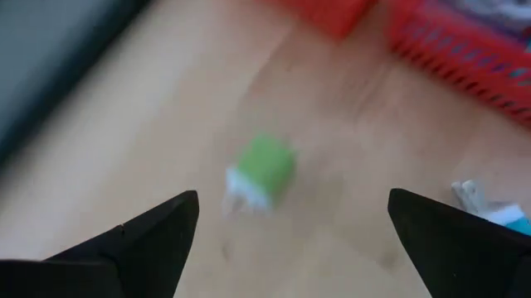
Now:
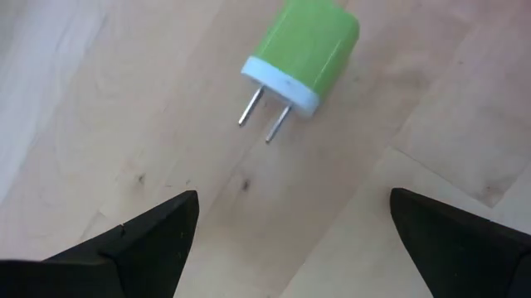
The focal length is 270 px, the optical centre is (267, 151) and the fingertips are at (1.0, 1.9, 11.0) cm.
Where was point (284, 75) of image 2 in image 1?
[249, 181]
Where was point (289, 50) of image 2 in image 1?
[251, 167]
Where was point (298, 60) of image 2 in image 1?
[256, 172]
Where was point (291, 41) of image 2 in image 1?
[253, 163]
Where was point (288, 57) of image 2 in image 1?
[251, 171]
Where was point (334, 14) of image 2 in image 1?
[277, 148]
